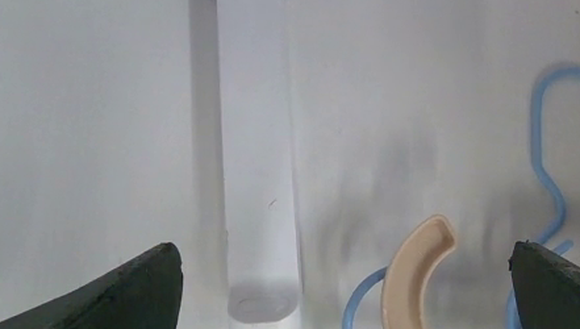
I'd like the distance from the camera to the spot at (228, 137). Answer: 246 mm
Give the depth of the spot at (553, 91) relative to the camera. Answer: 262 mm
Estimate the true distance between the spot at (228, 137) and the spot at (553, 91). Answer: 155 mm
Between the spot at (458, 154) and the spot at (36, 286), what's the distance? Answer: 198 mm
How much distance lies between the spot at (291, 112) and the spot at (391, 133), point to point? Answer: 48 mm
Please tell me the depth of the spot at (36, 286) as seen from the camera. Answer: 257 mm
